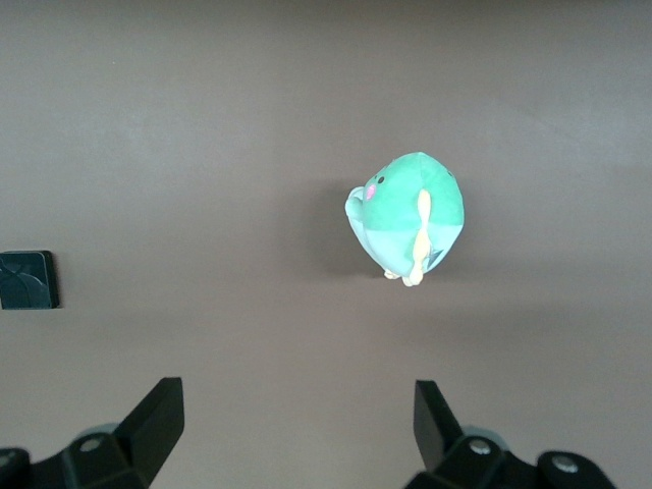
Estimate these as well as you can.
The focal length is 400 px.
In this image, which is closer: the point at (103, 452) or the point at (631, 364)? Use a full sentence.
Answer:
Of the two, the point at (103, 452) and the point at (631, 364), the one nearest the camera is the point at (103, 452).
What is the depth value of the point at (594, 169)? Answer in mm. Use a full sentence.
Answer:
Relative to the camera, the point at (594, 169) sits at a depth of 538 mm.
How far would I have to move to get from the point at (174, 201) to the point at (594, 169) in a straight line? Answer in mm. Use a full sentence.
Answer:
The Euclidean distance from the point at (174, 201) to the point at (594, 169) measures 583 mm.
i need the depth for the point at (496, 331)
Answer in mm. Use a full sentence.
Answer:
From where the picture was taken, the point at (496, 331) is about 572 mm away.
